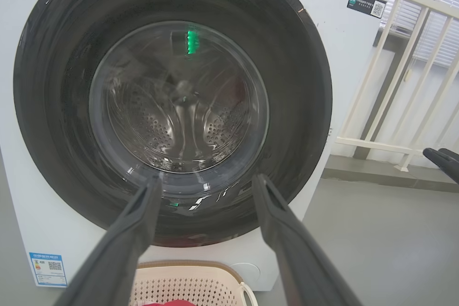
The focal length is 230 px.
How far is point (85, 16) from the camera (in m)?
0.293
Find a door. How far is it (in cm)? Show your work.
Location: (57, 118)
Endpoints: (16, 113), (328, 113)
Span in pixels = 328 - 16 = 312 px
Physical span ≈ 48.4 cm
Depth = focal length · physical span / span in pixels = 230 · 48.4 / 312 = 35.7 cm
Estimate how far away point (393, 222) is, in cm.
112.5
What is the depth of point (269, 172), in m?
0.416
